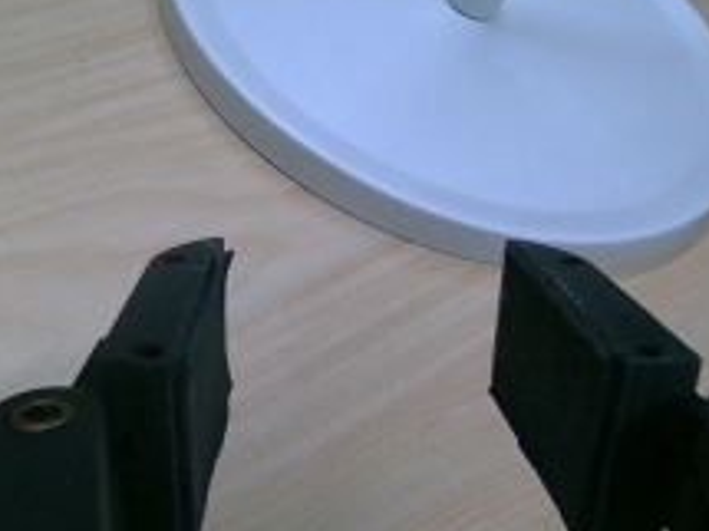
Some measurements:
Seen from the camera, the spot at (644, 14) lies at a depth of 285 millimetres.
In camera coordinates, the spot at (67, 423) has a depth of 70 millimetres.
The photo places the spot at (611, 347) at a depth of 79 millimetres.
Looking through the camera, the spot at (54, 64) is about 197 millimetres away.
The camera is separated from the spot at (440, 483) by 157 millimetres.
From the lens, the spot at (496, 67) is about 237 millimetres away.
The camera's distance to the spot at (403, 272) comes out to 189 millimetres.
